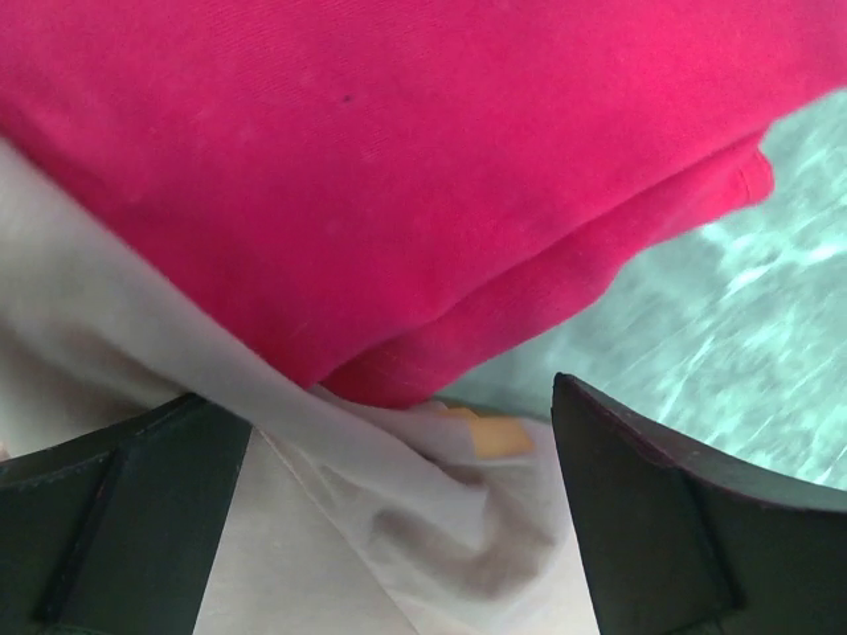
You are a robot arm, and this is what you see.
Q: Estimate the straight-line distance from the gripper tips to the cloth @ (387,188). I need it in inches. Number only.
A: 2.1
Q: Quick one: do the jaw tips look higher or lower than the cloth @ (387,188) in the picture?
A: lower
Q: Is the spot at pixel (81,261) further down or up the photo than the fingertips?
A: up
